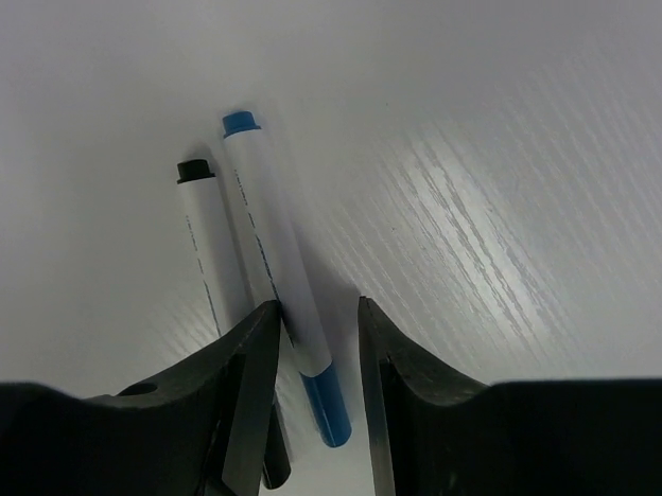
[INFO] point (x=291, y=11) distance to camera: 13.7 centimeters.
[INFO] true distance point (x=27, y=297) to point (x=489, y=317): 16.9 centimeters.
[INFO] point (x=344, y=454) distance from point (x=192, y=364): 10.0 centimeters.
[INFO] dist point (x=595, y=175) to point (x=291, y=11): 12.0 centimeters.
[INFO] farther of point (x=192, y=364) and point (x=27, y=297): Point (x=27, y=297).
